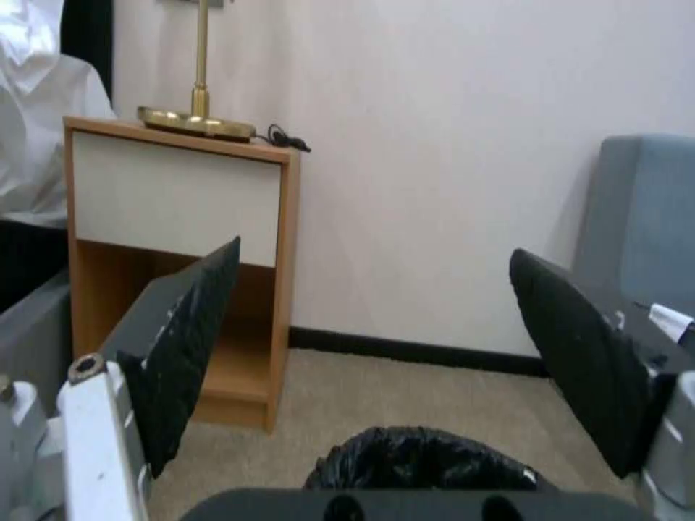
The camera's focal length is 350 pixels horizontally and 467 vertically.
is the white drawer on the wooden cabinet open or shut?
shut
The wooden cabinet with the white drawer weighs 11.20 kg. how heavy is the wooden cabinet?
11.20 kg
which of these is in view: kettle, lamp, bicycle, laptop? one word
lamp
What's the depth of pixel (579, 443) in this frame in cm?
87.3 centimetres
Could you check which is nearer to the camera, the bin @ (423, 457) or pixel (339, 411)?
the bin @ (423, 457)
Pixel (21, 344) or pixel (316, 210): which one is farther away from the camera?
pixel (316, 210)
I'm wondering how far the bin @ (423, 457) is from pixel (292, 68). Answer in cm.
83.2 centimetres
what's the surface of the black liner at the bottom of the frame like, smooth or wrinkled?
wrinkled and shiny
